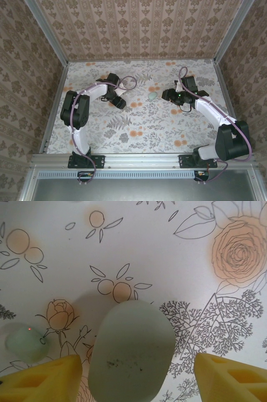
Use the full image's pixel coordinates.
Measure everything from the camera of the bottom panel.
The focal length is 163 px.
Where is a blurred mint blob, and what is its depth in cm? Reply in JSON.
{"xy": [25, 341], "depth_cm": 8.8}
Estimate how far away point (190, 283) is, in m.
0.101
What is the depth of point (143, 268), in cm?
9.6
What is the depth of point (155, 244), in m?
0.094
